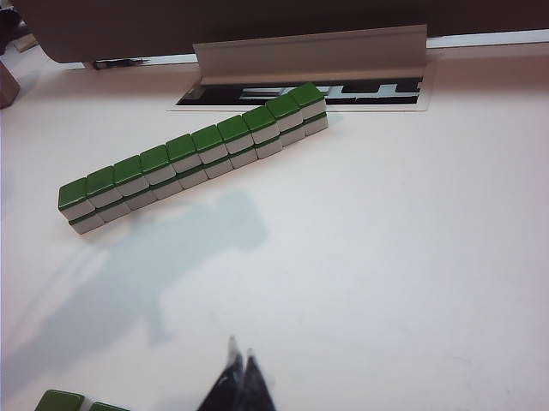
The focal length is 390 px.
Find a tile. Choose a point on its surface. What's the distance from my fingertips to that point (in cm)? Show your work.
Where the fingertips would meet: pixel (242, 355), depth ≈ 9.6 cm
Tile: pixel (73, 203), depth ≈ 43.6 cm
Ahead = object depth - fingertip depth = 43.6 - 9.6 = 34.0 cm
Right of the fingertips ≈ -22.0 cm
Down from the fingertips ≈ -3.8 cm
Straight-line distance = sqrt(ahead^2 + right^2 + down^2) = sqrt(34.0^2 + (-22.0)^2 + (-3.8)^2) = 40.7 cm
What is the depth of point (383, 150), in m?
0.441
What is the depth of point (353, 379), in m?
0.278
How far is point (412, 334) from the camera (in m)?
0.290
